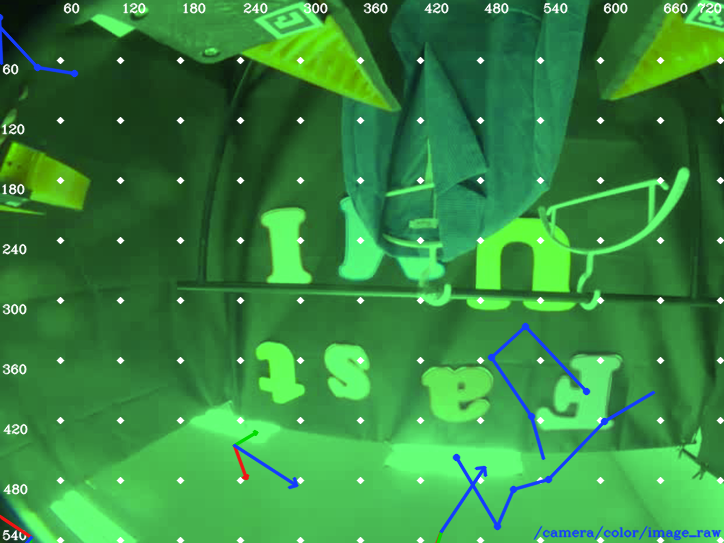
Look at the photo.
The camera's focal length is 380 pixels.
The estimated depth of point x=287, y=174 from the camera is 126.4 cm.
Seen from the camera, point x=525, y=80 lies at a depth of 42.5 cm.
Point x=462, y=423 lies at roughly 119.3 cm from the camera.
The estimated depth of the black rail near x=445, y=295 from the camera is 56.2 cm.
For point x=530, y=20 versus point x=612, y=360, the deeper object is point x=612, y=360.
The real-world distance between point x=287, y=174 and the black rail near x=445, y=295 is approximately 91.4 cm.
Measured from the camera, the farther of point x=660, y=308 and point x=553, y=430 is point x=553, y=430.
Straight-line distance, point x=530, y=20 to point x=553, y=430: 137.2 cm.
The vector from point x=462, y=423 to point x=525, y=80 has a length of 121.0 cm.
